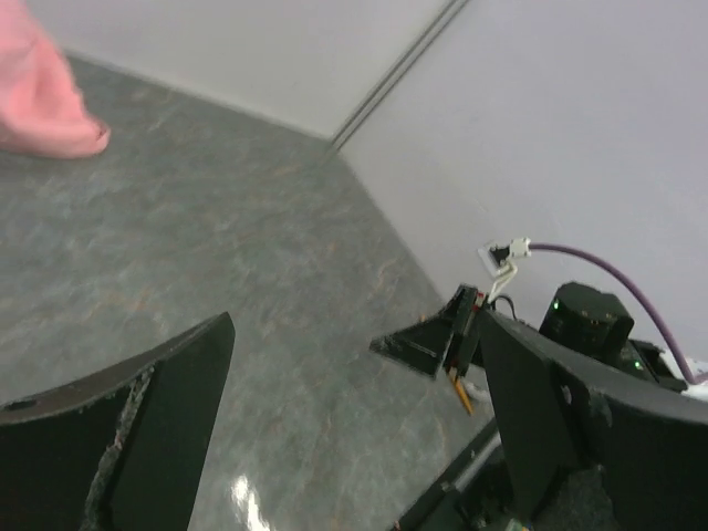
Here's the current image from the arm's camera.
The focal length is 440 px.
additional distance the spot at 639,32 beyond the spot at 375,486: 26.2 cm
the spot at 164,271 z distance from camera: 44.3 cm
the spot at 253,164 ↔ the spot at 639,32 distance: 68.1 cm
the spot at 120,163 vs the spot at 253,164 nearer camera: the spot at 120,163
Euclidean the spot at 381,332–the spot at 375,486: 23.7 cm
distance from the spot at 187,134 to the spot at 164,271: 27.8 cm
